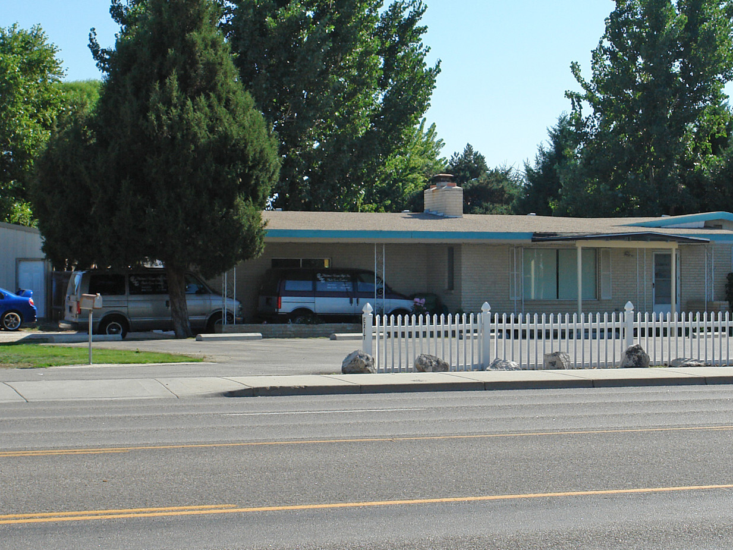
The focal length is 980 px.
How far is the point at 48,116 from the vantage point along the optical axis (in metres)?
49.7

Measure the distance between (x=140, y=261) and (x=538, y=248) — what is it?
11649 mm

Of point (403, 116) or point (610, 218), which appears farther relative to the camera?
point (403, 116)

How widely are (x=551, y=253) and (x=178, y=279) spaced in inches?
440

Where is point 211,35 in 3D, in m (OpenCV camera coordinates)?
(-3.88, -5.99, 24.38)

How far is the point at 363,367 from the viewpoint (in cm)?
1615

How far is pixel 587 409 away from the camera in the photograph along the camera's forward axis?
12016 millimetres

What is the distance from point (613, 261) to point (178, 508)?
24.7 metres

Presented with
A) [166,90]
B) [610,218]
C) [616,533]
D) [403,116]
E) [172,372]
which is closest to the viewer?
[616,533]

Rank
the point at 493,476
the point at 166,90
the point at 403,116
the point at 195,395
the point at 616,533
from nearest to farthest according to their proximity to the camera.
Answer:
1. the point at 616,533
2. the point at 493,476
3. the point at 195,395
4. the point at 166,90
5. the point at 403,116

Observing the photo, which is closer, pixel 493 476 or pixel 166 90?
pixel 493 476

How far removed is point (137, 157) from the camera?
23577mm

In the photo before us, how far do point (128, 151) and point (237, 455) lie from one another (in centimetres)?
1621

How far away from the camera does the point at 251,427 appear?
33.7ft

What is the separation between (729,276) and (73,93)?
3748 cm

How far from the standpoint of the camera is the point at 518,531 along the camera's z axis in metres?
6.03

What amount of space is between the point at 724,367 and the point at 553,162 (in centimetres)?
4978

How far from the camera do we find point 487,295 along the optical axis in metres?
28.2

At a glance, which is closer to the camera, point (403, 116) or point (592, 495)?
point (592, 495)

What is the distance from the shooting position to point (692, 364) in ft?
57.9

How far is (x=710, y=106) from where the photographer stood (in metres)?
48.4

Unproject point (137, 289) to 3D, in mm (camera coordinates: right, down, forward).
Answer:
(-5838, 363, 24726)

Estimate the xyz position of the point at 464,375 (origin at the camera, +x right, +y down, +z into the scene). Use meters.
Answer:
(1.57, 1.62, 15.79)
